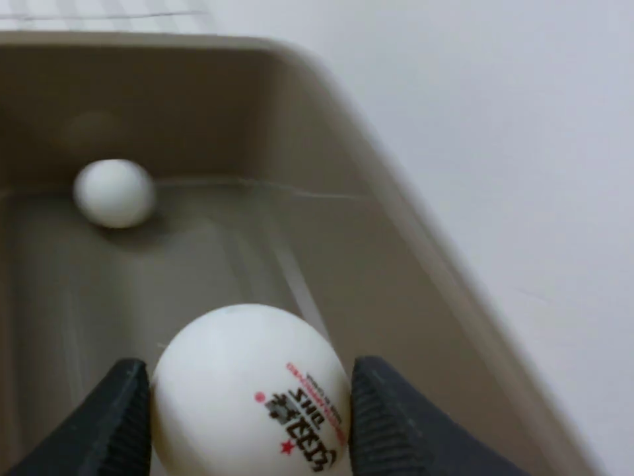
[request] gripper aperture needed for the plain ball at (113, 186)? Reply in plain English.
[reply] 4.8 cm or so.
